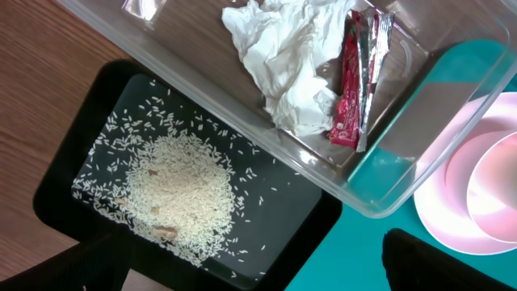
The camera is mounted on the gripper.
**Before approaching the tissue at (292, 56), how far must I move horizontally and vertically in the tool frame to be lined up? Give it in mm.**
right: 30 mm / up: 41 mm

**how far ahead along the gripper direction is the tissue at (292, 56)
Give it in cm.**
18.3 cm

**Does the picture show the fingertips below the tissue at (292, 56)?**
yes

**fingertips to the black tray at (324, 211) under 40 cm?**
yes

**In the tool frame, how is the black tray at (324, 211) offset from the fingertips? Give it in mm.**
right: 75 mm / down: 128 mm / forward: 169 mm

